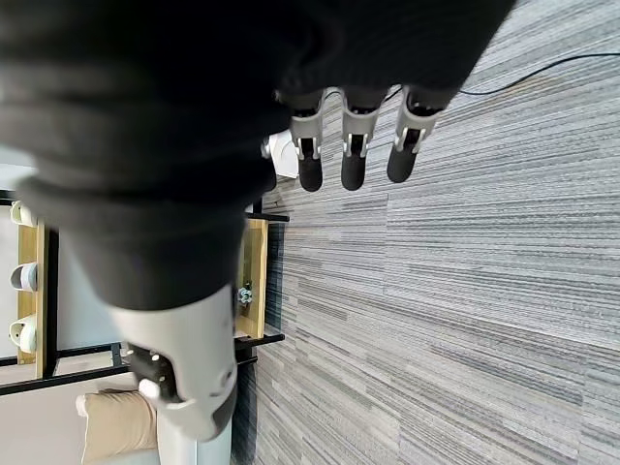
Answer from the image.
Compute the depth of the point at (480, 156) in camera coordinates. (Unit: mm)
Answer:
654
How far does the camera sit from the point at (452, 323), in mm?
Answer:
696
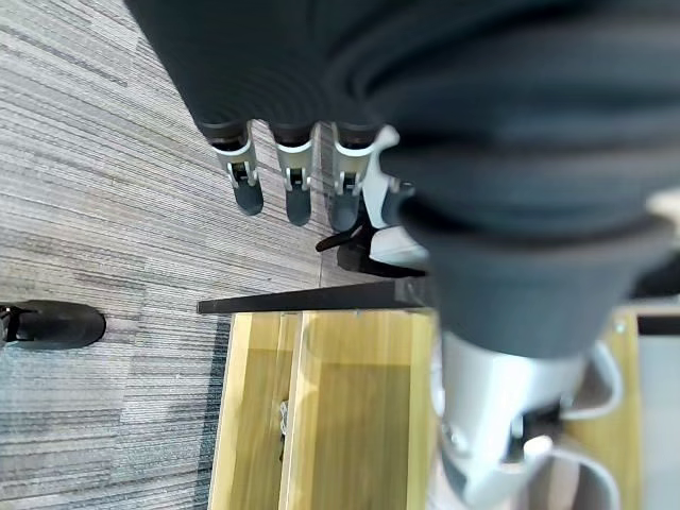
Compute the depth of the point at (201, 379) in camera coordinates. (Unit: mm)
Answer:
582
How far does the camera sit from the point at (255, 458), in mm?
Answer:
523
